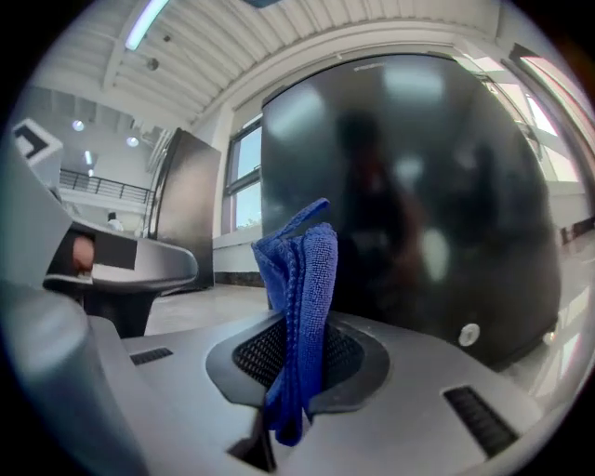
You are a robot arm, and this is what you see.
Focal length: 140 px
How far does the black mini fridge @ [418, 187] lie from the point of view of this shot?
roughly 3.8in
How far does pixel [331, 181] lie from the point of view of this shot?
roughly 5.3in
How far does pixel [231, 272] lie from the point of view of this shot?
roughly 38.4in
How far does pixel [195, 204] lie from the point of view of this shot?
roughly 30.2in
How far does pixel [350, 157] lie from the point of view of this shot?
roughly 5.0in
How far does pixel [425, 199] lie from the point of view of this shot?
roughly 3.7in
